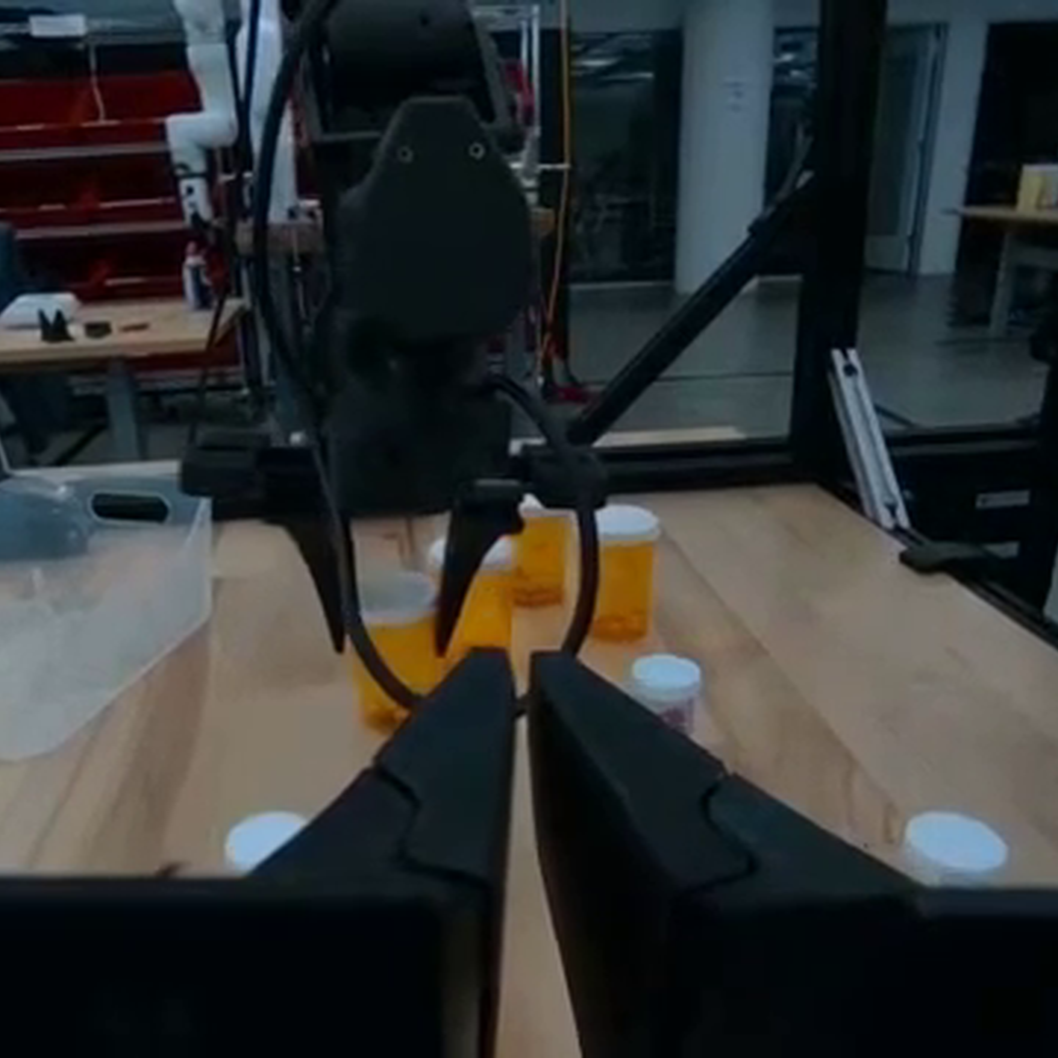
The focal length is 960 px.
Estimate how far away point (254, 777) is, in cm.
42.0
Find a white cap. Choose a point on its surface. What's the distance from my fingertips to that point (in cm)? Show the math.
Where the fingertips would meet: pixel (535, 704), depth ≈ 11.0 cm
White cap: pixel (953, 847), depth ≈ 27.3 cm
Forward = object depth − fingertip depth = 27.3 − 11.0 = 16.3 cm
Right of the fingertips ≈ 13.7 cm
Down from the fingertips ≈ 7.1 cm
Total distance = √(forward² + right² + down²) = √(16.3² + 13.7² + 7.1²) = 22.4 cm
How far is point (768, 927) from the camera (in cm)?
5.0
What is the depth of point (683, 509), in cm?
73.3
